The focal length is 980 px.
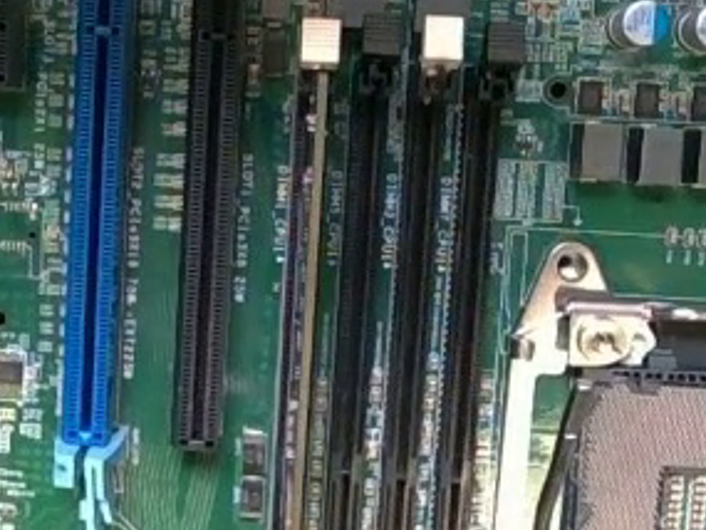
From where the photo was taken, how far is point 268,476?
0.629ft

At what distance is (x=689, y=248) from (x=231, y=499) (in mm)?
99

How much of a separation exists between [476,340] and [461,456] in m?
0.023

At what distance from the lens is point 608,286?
0.628ft

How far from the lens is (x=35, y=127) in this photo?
0.585 ft

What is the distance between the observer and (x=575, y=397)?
0.633ft

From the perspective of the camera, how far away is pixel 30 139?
0.586 ft

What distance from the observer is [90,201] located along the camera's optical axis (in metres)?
0.173

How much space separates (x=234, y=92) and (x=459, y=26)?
0.138ft

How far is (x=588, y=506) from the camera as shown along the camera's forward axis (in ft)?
0.644

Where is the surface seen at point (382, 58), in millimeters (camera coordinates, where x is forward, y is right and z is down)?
(167, 5, -35)

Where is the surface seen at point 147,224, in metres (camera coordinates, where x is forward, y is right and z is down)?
(0.183, -0.039, -0.008)

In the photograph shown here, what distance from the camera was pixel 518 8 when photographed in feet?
0.600

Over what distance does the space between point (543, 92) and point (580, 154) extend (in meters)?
0.013

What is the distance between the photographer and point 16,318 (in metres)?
0.183

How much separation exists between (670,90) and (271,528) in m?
0.112

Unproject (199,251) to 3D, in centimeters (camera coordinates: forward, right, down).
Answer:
(18.0, -2.9, -0.3)

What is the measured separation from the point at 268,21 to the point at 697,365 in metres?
0.103
